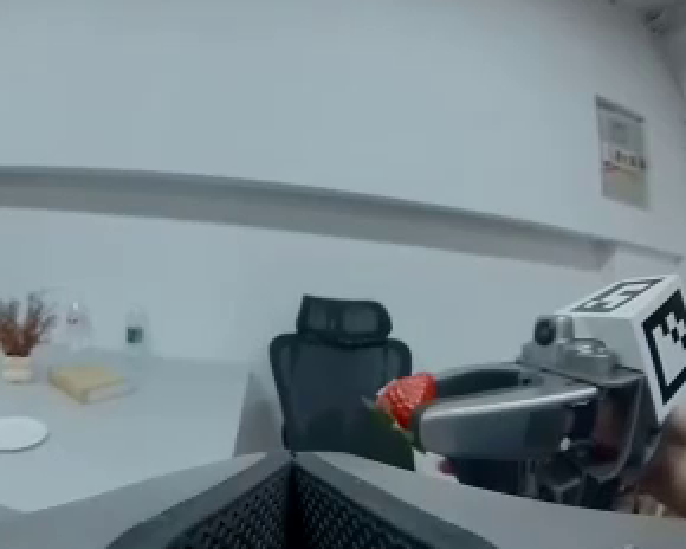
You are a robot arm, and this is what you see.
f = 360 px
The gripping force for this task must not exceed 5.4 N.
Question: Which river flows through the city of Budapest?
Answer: The Danube

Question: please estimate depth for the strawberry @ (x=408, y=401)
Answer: It's roughly 0.18 m from the lens.

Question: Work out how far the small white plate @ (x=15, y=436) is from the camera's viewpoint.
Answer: Roughly 0.50 m.

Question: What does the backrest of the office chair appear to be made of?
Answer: The backrest appears to be made of dark mesh.

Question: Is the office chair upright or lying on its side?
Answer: The office chair is upright.

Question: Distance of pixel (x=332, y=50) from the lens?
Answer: Maybe 1.30 m.

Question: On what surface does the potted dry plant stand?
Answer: A white table

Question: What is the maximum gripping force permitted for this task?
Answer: The maximum permitted gripping force is 5.4 N.

